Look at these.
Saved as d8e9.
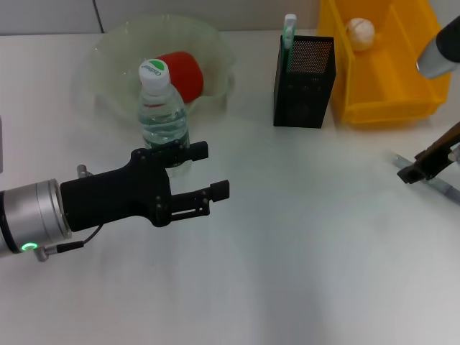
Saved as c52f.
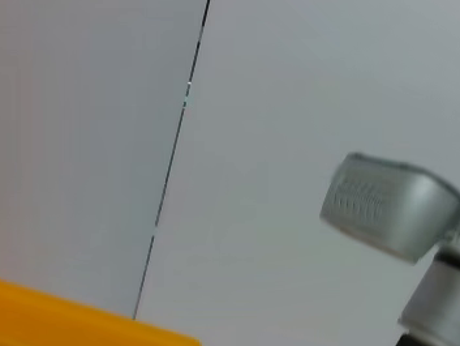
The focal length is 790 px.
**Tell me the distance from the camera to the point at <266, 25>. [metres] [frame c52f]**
0.861

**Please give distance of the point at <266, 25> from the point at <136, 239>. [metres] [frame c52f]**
0.268

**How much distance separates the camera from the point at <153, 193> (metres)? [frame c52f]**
0.863

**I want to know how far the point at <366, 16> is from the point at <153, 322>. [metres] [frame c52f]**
0.397

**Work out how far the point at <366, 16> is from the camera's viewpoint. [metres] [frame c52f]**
0.825

